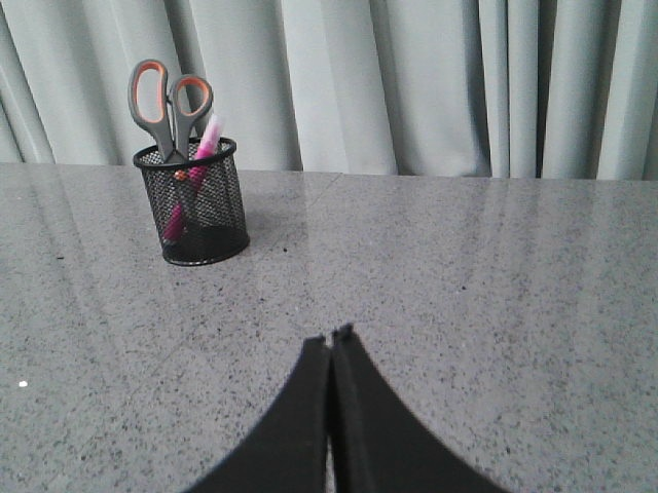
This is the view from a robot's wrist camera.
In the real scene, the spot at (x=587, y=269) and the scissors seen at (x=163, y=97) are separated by 15.8 in, point to point.
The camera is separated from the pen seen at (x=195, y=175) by 16.7 in.
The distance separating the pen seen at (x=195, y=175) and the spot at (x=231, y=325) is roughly 5.4 in.
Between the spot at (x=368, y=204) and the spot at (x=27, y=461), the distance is 15.1 in.
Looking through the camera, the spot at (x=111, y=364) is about 13.3 in away.
